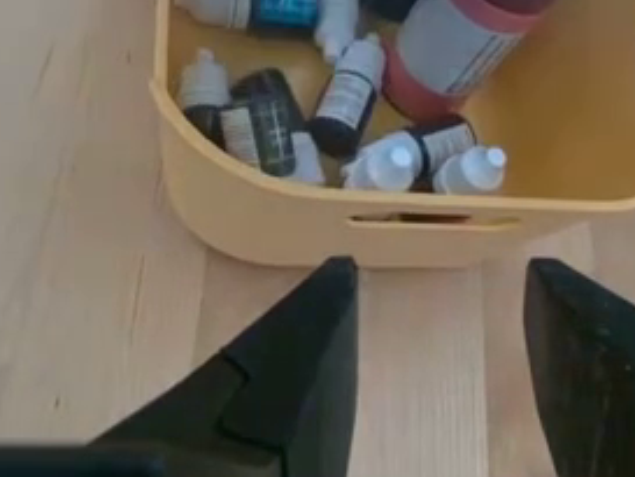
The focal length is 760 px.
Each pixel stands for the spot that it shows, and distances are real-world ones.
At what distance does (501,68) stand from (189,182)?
0.15 m

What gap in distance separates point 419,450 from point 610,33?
0.14 meters

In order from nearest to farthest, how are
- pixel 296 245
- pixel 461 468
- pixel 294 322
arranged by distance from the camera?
1. pixel 294 322
2. pixel 296 245
3. pixel 461 468

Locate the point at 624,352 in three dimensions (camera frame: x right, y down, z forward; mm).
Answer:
(31, 11, 74)

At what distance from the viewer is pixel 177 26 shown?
0.863ft

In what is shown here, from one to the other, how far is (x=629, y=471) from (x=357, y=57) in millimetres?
204

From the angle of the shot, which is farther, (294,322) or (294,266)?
(294,266)

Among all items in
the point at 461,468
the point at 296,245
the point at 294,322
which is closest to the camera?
the point at 294,322

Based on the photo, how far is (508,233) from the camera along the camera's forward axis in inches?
8.14

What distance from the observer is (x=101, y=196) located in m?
0.23

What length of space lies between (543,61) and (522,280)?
77 mm

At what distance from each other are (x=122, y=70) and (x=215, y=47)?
0.03m

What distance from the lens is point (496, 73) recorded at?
28.3 cm

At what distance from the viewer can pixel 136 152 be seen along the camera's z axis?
0.24 m

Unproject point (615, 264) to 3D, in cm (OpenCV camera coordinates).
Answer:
(11.3, 1.0, 28.0)

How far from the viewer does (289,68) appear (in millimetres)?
269

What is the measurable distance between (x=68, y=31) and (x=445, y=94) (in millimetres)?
127

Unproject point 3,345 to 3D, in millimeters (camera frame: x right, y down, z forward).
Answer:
(-83, 28, 210)

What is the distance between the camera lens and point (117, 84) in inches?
9.82

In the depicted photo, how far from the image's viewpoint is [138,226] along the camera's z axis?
9.18 inches

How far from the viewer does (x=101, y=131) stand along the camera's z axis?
242 millimetres

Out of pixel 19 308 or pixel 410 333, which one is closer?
pixel 19 308

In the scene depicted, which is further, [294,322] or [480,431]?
[480,431]
